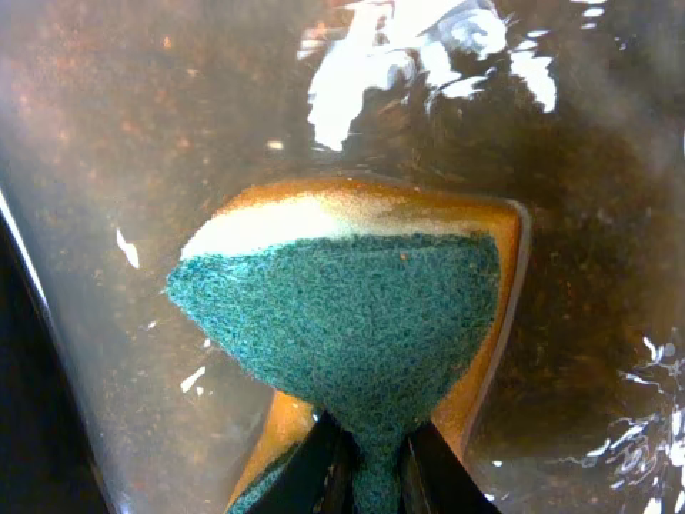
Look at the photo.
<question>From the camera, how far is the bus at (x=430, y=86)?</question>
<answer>no bus in this image</answer>
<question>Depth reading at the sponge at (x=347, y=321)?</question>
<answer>approx. 3.0 inches</answer>
